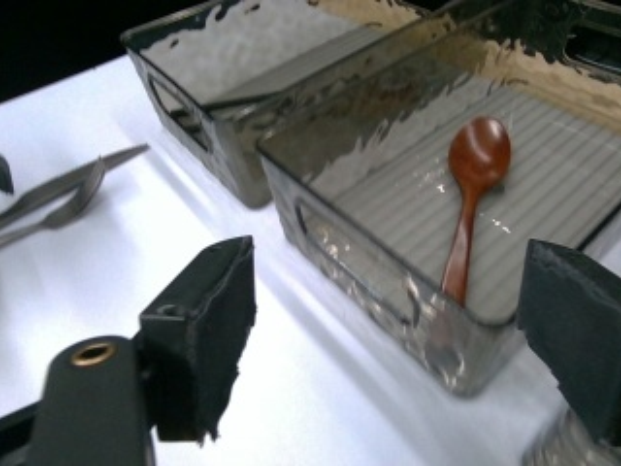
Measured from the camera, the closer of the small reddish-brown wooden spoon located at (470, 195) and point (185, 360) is point (185, 360).
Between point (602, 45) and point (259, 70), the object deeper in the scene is point (259, 70).
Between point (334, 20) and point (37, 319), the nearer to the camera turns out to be point (37, 319).
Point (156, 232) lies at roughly 30.2cm from the camera.
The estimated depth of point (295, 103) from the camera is 26.0cm.
